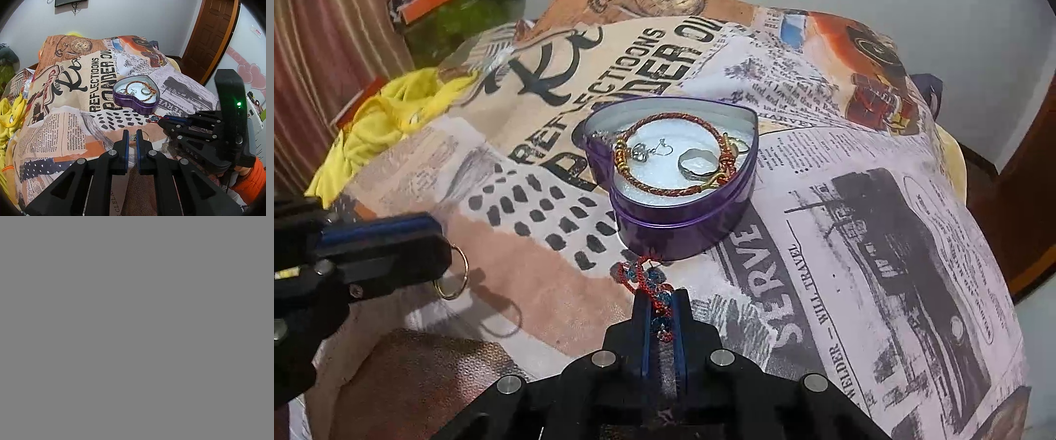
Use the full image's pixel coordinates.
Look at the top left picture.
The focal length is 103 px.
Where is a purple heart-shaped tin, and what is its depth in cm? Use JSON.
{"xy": [133, 103], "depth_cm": 20.6}
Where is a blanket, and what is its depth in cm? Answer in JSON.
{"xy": [80, 92], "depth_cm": 21.0}
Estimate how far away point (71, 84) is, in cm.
21.4
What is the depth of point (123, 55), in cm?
34.2
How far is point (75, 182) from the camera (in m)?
0.043
